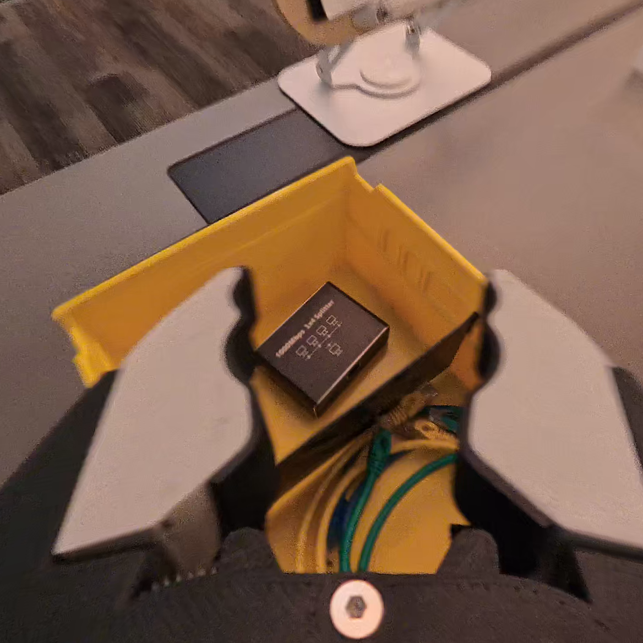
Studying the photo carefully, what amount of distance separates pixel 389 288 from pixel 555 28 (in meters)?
0.500

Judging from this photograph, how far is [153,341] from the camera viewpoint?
10.2cm

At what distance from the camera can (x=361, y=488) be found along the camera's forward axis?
11.42 inches

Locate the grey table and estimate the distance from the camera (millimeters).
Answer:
[586, 287], 362 millimeters

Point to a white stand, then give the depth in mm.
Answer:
(385, 92), 495 mm

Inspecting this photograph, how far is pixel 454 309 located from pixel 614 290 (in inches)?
7.05

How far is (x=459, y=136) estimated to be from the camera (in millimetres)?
462

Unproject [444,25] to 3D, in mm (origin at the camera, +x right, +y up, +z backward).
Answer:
(171, 405, -568)

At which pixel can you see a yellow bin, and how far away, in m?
(242,246), 0.314 m

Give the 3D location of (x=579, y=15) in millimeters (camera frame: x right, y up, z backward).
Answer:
(364, 429, -562)

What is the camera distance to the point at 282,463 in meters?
0.245

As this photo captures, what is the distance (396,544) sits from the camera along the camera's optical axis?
0.932 ft

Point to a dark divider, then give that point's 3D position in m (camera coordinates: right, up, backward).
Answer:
(438,355), at (0.080, -0.022, -0.287)

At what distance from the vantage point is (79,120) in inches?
65.53

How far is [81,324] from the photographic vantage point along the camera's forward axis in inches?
11.07

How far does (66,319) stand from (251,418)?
0.760 feet

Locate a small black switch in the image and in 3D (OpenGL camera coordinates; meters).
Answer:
(322, 345), at (0.004, -0.017, -0.323)

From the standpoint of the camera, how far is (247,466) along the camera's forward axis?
73 millimetres
